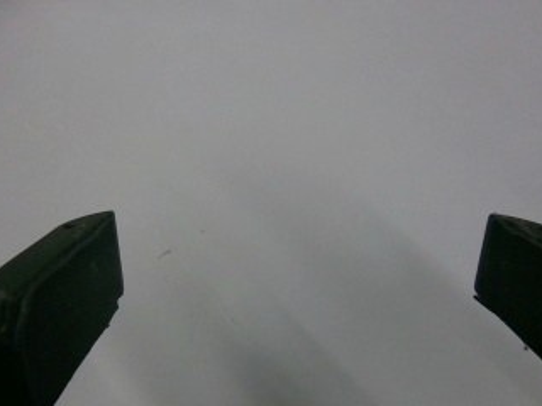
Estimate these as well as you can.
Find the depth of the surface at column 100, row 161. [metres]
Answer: 0.188
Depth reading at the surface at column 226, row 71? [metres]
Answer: 0.225
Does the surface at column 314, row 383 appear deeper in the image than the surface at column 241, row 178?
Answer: no
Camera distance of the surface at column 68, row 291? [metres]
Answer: 0.067
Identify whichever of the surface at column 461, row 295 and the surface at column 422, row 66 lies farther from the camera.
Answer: surface at column 422, row 66
